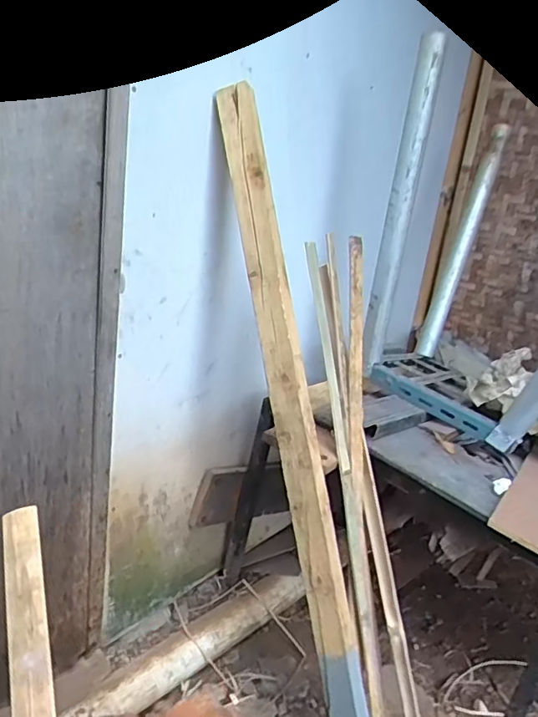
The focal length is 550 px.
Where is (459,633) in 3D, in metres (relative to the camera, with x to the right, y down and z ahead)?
(0.483, 0.696, 1.381)

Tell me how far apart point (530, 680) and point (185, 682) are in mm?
661

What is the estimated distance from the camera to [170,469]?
109.3 centimetres

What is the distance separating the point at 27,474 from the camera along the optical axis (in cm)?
84.4

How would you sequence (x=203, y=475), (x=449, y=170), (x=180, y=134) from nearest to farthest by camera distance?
(x=180, y=134) → (x=203, y=475) → (x=449, y=170)

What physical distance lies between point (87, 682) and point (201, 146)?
0.990 metres

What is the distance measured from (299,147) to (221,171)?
0.296m

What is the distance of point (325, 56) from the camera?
1120 mm

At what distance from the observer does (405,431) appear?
1096mm

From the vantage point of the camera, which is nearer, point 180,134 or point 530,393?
point 180,134

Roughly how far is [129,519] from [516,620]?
1.080 m

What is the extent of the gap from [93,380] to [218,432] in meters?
0.381

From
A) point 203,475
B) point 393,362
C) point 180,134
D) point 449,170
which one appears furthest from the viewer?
point 449,170

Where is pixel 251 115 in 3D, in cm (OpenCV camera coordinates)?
(-3.0, -40.2, 90.4)

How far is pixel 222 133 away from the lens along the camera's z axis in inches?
36.30

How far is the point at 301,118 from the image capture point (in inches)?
46.02

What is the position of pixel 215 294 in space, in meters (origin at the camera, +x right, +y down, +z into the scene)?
(-0.104, -0.124, 1.055)

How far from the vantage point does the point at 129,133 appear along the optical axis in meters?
0.810

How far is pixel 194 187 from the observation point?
3.087ft

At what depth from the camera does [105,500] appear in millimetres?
969

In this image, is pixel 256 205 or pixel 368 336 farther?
pixel 368 336

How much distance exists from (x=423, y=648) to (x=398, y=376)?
2.222ft

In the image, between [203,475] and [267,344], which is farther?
[203,475]
